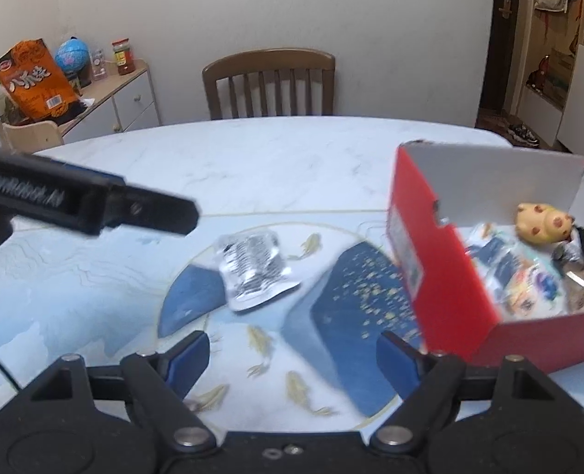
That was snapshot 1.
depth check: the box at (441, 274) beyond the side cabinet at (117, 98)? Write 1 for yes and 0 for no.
0
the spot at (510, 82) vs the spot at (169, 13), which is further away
spot at (510, 82)
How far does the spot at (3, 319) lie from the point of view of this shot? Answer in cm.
29.8
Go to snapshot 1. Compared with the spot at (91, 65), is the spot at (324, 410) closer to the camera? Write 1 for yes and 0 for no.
1
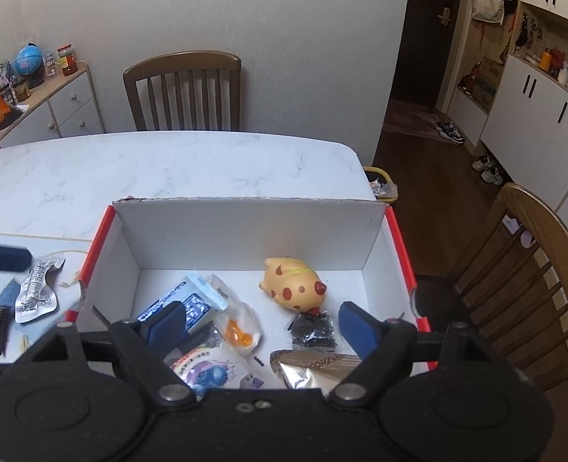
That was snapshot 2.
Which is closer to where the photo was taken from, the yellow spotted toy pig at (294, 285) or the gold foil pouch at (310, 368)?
gold foil pouch
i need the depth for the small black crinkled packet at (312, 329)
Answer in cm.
26.7
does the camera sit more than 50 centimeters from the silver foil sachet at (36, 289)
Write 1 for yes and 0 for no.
0
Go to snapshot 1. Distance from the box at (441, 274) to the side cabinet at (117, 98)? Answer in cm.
105.7
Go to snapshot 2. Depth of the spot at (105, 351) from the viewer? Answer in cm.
7.4
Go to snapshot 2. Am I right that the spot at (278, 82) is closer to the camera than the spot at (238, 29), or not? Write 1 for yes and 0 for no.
0
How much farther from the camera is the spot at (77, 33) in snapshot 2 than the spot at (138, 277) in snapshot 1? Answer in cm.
46.3
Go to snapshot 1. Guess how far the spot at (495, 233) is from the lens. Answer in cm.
30.5
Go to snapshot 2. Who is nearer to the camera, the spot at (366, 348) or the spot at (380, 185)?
spot at (366, 348)
